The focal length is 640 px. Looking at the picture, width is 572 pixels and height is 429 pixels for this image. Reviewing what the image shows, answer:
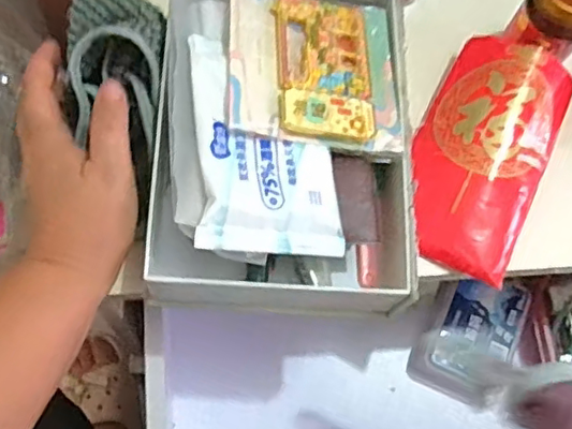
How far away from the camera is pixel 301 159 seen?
345mm

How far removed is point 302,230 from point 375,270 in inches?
2.58

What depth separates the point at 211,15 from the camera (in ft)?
1.191

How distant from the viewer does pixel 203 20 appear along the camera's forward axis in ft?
1.189

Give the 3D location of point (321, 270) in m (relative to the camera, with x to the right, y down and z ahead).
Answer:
(0.020, 0.032, 0.363)

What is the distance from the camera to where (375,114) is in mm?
362

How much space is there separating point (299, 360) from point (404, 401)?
0.283 ft

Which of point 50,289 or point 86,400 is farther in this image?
point 86,400

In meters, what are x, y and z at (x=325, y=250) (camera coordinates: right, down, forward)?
(0.021, 0.019, 0.337)

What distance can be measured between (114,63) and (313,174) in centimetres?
14.0

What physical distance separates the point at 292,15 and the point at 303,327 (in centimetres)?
25.3

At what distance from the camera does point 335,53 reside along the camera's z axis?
1.219ft

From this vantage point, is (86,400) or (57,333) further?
(86,400)

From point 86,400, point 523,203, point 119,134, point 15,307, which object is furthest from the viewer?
point 86,400

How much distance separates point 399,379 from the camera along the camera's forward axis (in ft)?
1.684

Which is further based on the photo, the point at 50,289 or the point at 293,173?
the point at 293,173

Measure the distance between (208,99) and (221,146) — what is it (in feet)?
0.094

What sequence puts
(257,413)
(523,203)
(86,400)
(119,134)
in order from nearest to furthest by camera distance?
(119,134), (523,203), (257,413), (86,400)

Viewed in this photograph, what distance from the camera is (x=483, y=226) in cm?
39.2

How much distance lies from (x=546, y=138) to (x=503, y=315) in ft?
0.523

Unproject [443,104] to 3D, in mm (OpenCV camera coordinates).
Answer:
(99, -69, 413)

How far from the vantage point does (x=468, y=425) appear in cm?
50.7

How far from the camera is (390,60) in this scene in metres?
0.385
